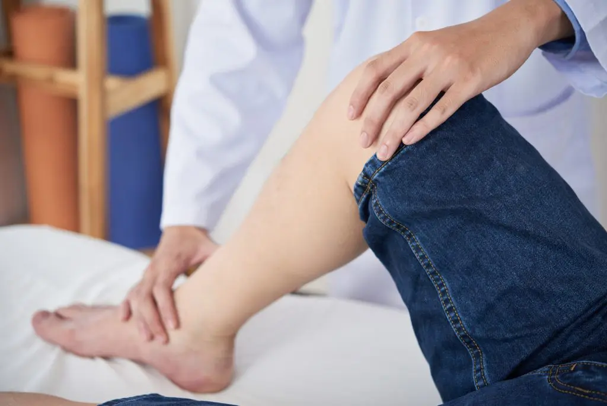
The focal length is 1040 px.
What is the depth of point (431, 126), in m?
1.05
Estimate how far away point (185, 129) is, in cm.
151.0
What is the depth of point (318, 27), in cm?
215.2
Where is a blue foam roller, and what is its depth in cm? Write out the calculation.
Position in the image: (134, 143)
Edge pixels: (128, 15), (137, 247)
Size in the image = sqrt((137 - 128)**2 + (247 - 15)**2) = 232 px
Actual size ~ 53.0 cm
Distance = focal length * actual size / size in the image = 1040 * 53.0 / 232 = 237.6 cm
